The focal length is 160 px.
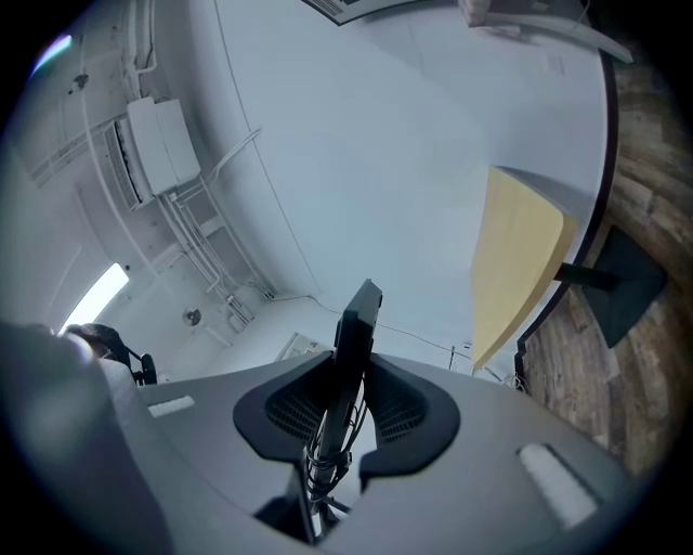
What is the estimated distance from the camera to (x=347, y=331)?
88mm

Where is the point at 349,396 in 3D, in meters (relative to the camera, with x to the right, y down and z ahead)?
(0.001, 0.078, 0.091)

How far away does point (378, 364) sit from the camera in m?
0.09

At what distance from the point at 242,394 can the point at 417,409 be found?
73 millimetres

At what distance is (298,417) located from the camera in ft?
0.22

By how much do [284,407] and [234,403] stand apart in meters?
0.02

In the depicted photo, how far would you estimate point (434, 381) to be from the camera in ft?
0.21

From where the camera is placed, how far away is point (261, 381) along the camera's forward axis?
61mm

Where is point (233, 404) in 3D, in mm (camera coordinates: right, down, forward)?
(-42, 48, 43)

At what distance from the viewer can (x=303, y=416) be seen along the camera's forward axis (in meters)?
0.07

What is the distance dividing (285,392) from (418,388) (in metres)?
0.06

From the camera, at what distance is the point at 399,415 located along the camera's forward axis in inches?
2.59

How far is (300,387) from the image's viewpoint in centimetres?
6.9
